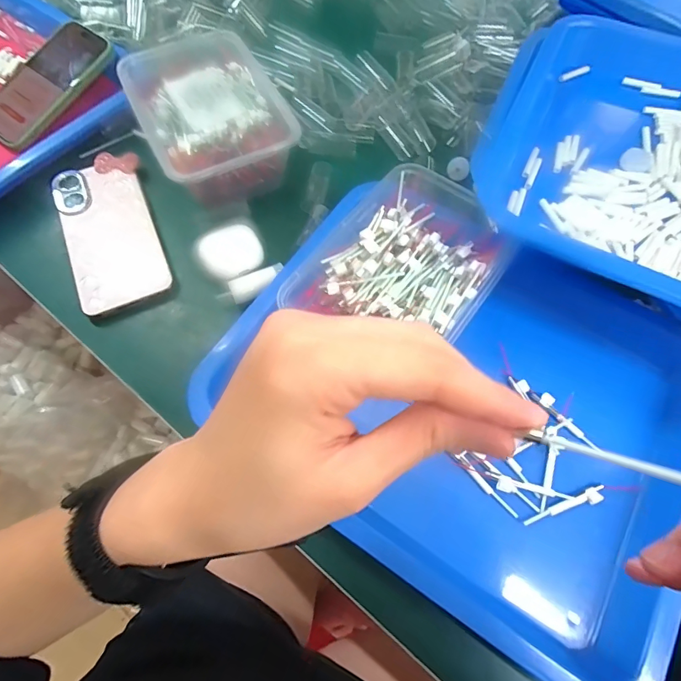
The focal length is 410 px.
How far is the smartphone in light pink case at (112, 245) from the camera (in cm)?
36.7
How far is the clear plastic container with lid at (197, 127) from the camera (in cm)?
38.8
